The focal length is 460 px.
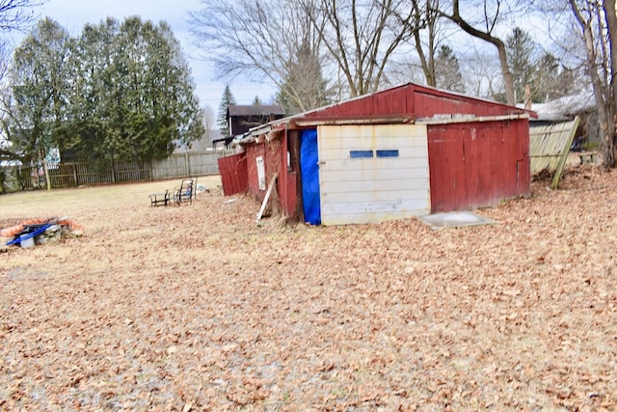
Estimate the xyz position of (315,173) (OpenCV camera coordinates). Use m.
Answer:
(0.14, -0.64, 8.96)

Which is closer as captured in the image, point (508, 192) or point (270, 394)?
point (270, 394)

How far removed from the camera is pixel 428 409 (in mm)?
2686

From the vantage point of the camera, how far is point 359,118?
29.8 ft

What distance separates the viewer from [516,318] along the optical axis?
389 centimetres

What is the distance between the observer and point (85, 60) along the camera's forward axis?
29250mm

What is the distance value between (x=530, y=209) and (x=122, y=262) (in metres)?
7.51

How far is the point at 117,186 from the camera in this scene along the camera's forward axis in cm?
2741

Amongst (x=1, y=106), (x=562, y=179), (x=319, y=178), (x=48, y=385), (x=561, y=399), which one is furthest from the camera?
(x=1, y=106)

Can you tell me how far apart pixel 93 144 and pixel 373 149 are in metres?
25.2

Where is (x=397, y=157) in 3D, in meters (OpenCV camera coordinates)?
(1.79, -0.97, 9.15)

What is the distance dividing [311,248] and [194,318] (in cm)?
308

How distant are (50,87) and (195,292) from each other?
1129 inches

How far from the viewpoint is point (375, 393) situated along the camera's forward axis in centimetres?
290

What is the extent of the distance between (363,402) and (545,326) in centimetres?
181

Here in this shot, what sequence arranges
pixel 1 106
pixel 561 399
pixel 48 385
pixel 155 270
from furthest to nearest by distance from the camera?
pixel 1 106 → pixel 155 270 → pixel 48 385 → pixel 561 399

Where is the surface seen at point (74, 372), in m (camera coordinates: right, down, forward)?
(-1.75, 1.25, 3.43)

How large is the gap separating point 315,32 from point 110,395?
20.8m

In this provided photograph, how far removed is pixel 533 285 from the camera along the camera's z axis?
15.3 ft

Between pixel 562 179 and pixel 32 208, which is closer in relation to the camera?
pixel 562 179

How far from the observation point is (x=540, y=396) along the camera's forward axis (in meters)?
2.72

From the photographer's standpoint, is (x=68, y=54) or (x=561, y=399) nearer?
(x=561, y=399)

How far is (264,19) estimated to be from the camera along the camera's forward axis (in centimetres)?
2180
